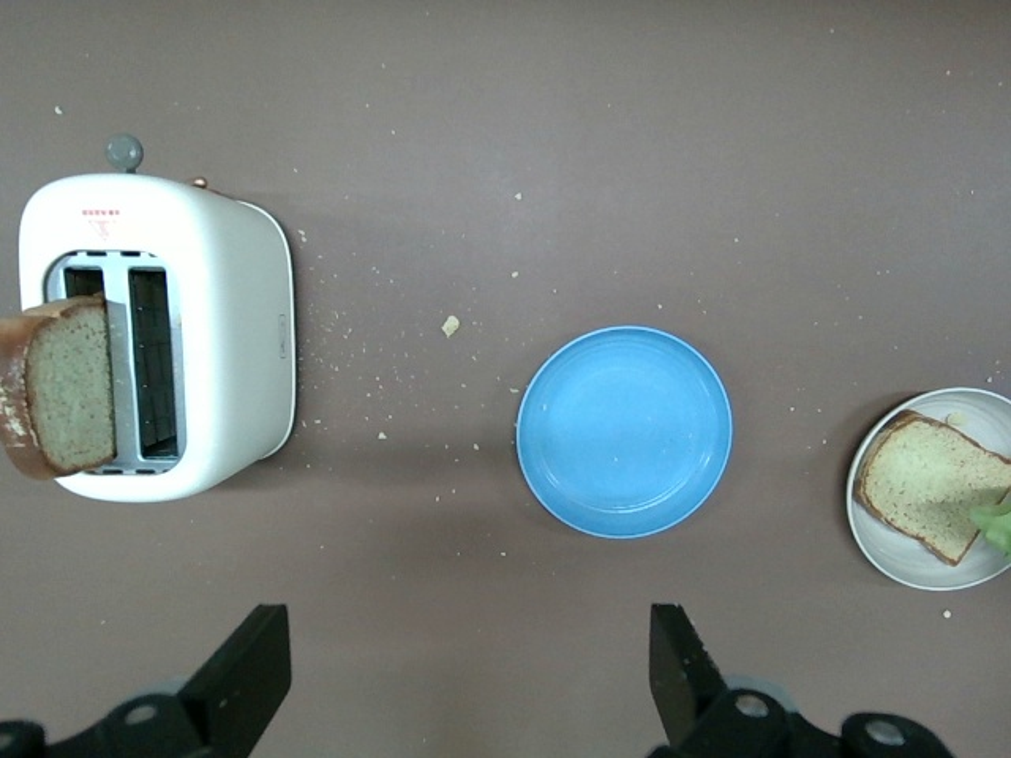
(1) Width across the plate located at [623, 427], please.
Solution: About 19.8 cm
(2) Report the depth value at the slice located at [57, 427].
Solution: About 35.8 cm
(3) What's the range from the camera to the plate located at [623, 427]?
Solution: About 57.8 cm
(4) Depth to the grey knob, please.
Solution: About 40.3 cm
